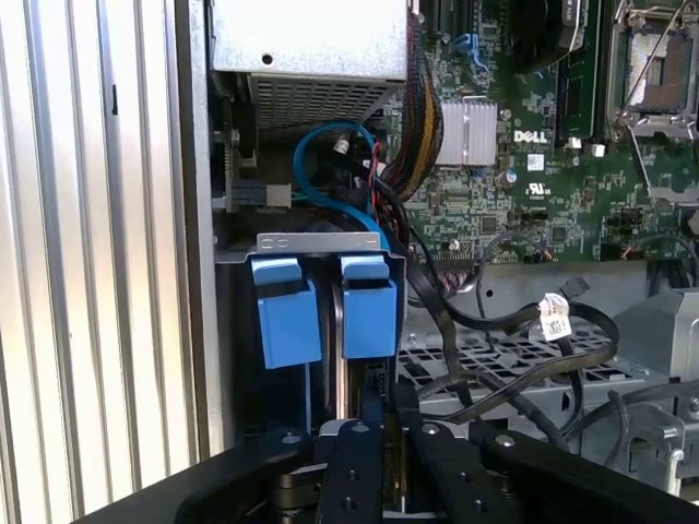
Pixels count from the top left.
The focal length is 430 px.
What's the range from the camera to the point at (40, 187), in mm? 276 mm
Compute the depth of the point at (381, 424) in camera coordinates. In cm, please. 12.5 cm
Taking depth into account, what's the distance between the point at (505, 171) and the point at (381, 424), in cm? 23.7 cm
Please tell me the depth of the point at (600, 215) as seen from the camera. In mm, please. 330 mm
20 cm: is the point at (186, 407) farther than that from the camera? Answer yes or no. yes
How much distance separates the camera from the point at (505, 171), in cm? 30.7 cm
